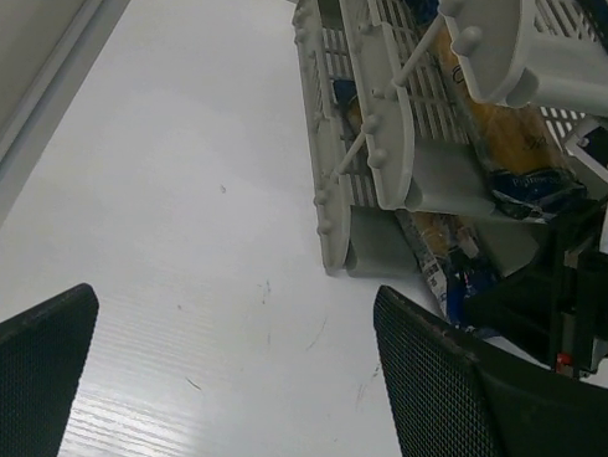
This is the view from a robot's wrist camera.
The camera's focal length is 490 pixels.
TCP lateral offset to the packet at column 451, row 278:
Right by 16.6 centimeters.
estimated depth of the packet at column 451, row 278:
39.4 centimeters.
